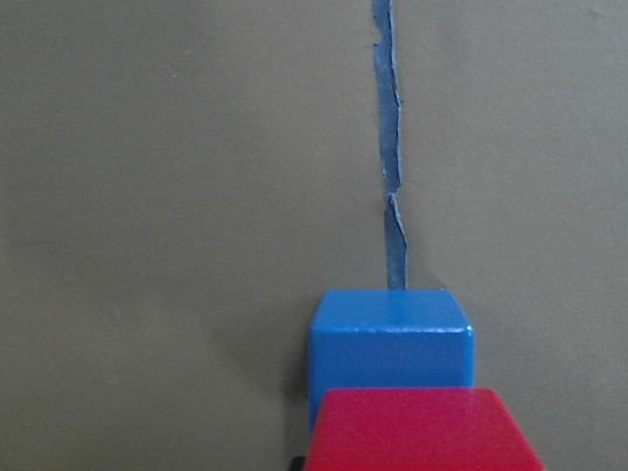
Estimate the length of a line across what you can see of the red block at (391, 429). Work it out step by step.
Actual size ≈ 4.9 cm
Edges: (315, 429), (520, 429)
Apparent size = 520 - 315 = 205 px
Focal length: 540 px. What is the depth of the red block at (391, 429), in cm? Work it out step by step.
Depth = focal length * actual size / apparent size = 540 * 4.9 / 205 = 12.9 cm
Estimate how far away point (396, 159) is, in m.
0.208
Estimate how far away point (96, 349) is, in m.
0.212
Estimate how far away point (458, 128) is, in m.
0.208
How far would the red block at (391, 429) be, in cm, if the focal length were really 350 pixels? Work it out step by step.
Depth = focal length * actual size / apparent size = 350 * 4.9 / 205 = 8.4 cm
